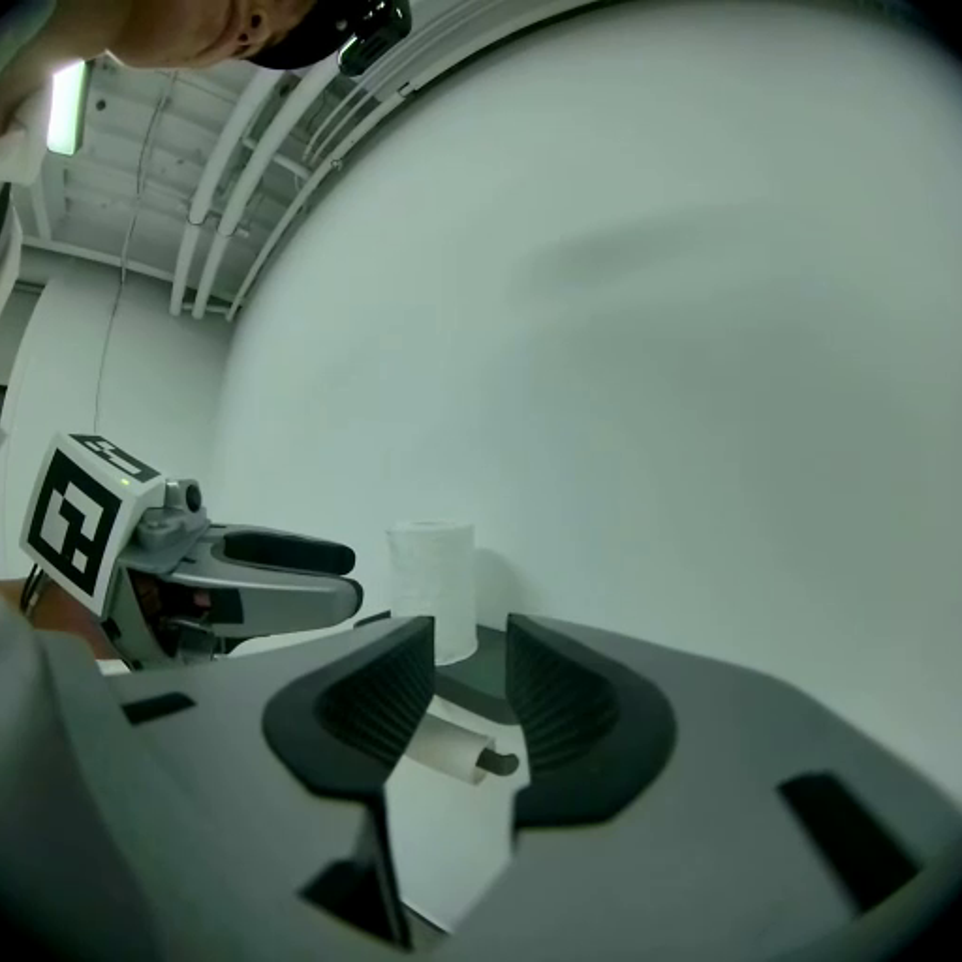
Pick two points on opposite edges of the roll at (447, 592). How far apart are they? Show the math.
Actual size ≈ 5.9 cm
Edges: (395, 594), (476, 591)
Apparent size = √((476 - 395)² + (594 - 591)²) = 81 px
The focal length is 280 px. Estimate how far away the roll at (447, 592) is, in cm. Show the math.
Depth = focal length · actual size / apparent size = 280 · 5.9 / 81 = 20.4 cm
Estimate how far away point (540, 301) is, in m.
0.238
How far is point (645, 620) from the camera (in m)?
0.172
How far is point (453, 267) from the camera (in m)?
0.307
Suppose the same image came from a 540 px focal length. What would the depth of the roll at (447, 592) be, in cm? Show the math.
Depth = focal length · actual size / apparent size = 540 · 5.9 / 81 = 39.3 cm
